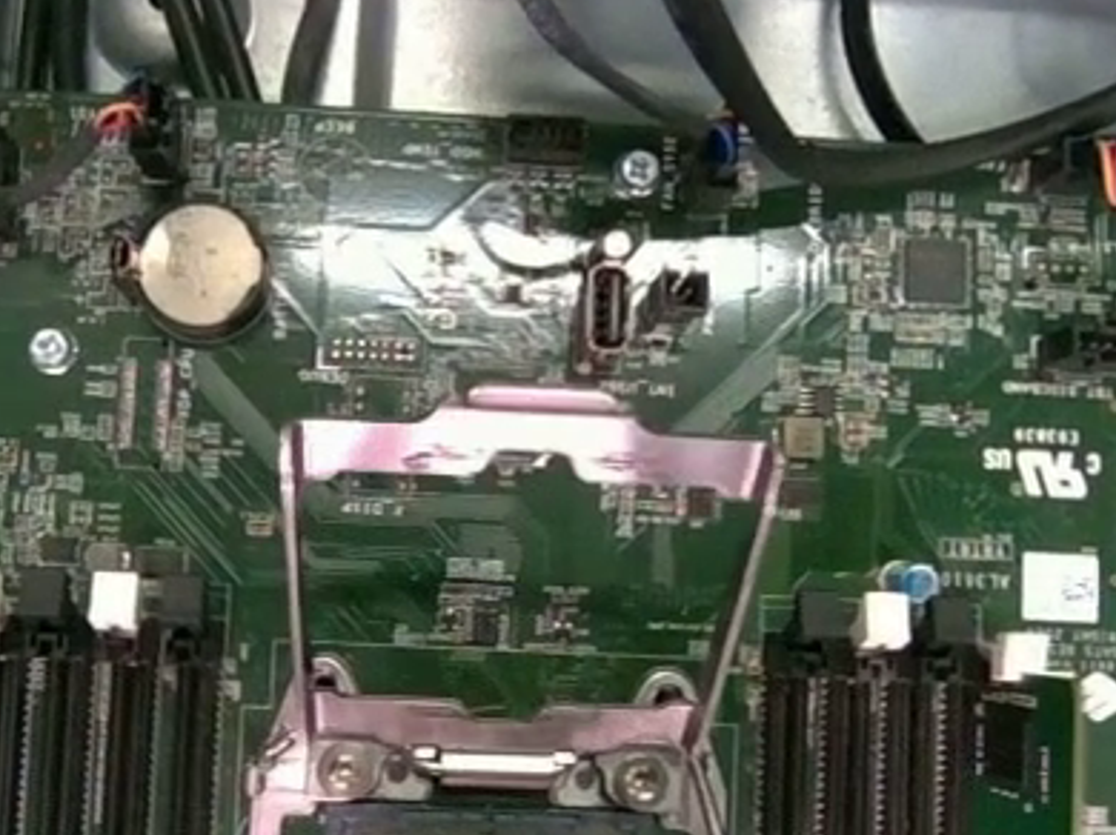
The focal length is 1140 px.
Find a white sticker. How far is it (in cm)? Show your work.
Location: (1057, 579)
Edges: (1023, 587), (1097, 587)
Apparent size = 1097 − 1023 = 74 px
Real size ≈ 1.3 cm
Distance from the camera = focal length × real size ÷ apparent size = 1140 × 1.3 ÷ 74 = 20.0 cm
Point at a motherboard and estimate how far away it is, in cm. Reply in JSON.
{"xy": [559, 521], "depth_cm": 18.7}
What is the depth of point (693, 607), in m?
0.19
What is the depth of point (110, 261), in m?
0.18
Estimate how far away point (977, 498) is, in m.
0.19
